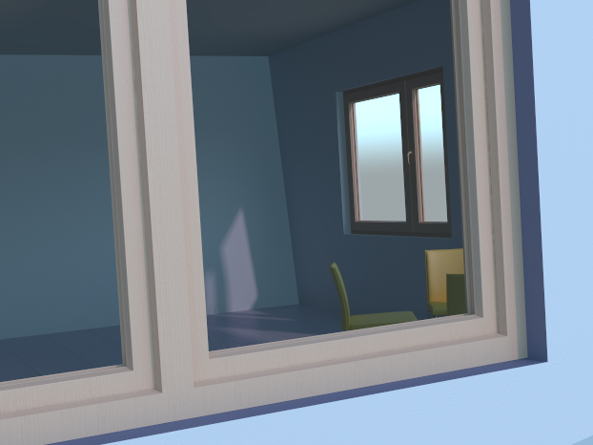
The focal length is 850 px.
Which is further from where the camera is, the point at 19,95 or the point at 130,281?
the point at 19,95

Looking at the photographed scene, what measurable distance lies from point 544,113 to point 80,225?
5943 millimetres

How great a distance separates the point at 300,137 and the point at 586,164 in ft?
19.8

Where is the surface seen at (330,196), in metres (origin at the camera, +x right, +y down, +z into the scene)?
(0.30, -0.24, 7.76)

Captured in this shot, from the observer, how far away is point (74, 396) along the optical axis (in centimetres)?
165

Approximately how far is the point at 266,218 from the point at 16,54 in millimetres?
2821

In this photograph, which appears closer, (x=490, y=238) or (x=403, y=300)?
(x=490, y=238)

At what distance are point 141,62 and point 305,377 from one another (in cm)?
77

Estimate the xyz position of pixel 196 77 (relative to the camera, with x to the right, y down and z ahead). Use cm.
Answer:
(-97, -141, 821)

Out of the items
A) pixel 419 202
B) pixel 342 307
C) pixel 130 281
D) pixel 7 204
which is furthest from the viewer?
pixel 7 204

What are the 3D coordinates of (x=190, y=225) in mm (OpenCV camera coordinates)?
(-224, 7, 1768)

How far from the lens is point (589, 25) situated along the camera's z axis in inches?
86.0

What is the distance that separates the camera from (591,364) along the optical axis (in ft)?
7.21

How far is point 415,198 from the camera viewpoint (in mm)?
6743

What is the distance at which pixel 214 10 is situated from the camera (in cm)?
620

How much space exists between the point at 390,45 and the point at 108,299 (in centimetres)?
333

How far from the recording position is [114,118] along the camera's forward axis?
5.55 ft

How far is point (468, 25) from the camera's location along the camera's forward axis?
6.94 feet

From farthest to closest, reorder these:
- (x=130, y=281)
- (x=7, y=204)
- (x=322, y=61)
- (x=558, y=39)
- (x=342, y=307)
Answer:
(x=322, y=61) > (x=7, y=204) > (x=342, y=307) > (x=558, y=39) > (x=130, y=281)

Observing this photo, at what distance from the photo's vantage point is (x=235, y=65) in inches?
331

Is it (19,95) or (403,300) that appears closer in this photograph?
(403,300)

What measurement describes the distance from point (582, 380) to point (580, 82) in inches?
29.2

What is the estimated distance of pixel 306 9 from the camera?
643cm
